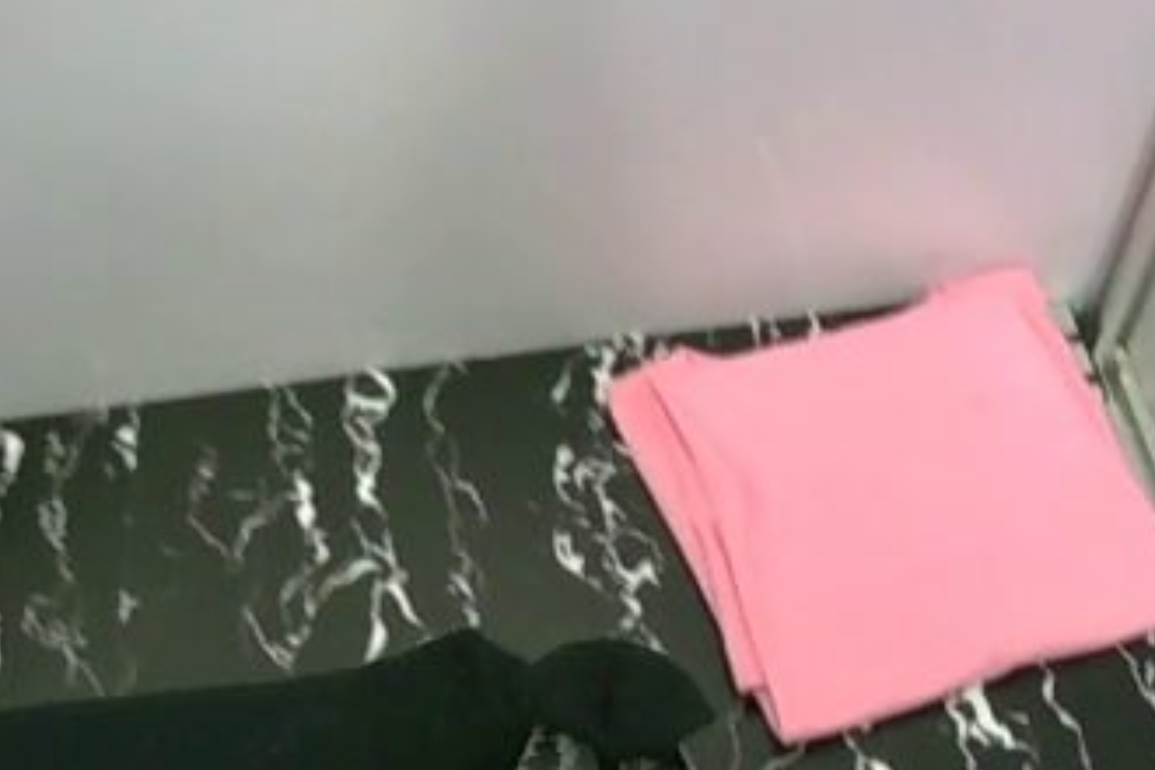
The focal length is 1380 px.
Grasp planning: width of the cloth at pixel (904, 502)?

228 millimeters.

